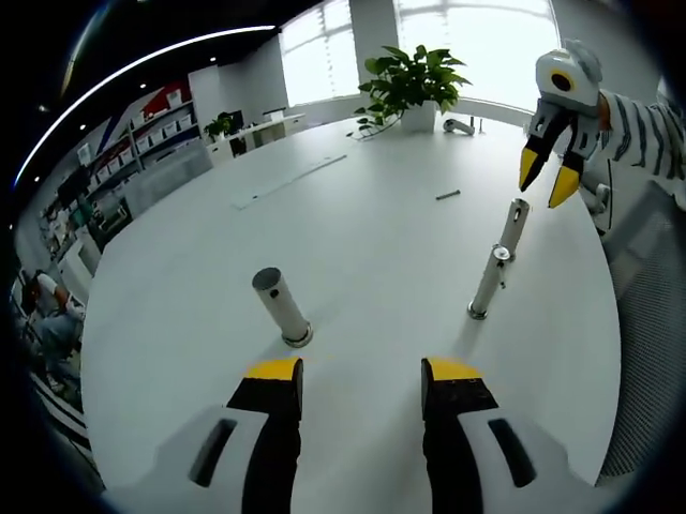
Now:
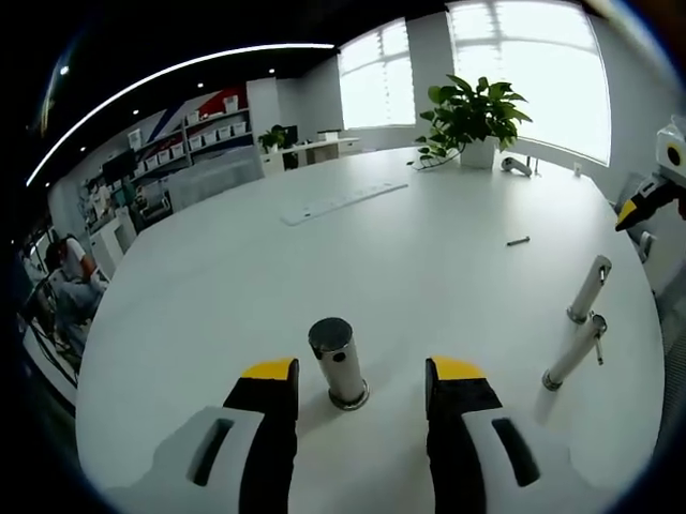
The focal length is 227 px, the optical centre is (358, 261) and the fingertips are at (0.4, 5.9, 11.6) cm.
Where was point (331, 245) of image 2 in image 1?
[278, 220]
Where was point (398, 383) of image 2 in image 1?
[334, 321]
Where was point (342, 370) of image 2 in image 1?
[280, 306]
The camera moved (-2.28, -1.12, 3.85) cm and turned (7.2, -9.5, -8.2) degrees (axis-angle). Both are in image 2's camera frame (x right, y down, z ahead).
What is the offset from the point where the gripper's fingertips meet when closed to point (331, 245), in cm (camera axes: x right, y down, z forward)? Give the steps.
In image 1: (278, 220)
Lens distortion: small
Without the rotation = (278, 220) rotated by (-7.2, 9.5, 8.2) degrees = (323, 242)
Parallax in x = 323 − 331 = -8 px, too small to triangulate
Depth ≈ 28.8 cm
Right of the camera = (x − centre x) × depth ÷ focal length = (331 − 358) × 28.8 ÷ 227 = -3.4 cm
Down from the camera = (y − centre y) × depth ÷ focal length = (245 − 261) × 28.8 ÷ 227 = -2.0 cm
Offset = (right, down, depth) − fingertips = (-3.4, -2.0, 28.8) − (0.4, 5.9, 11.6) = (-3.8, -7.9, 17.2) cm
Between the fingers? no
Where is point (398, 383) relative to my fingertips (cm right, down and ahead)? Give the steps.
In image 1: (334, 321)
Lens distortion: too large to triangulate
Depth ≈ 12.9 cm
Right of the camera ≈ 2.5 cm
Down from the camera ≈ 7.9 cm
Offset = (right, down, depth) − fingertips = (2.5, 7.9, 12.9) − (0.4, 5.9, 11.6) = (2.1, 2.0, 1.3) cm
Between the fingers? no
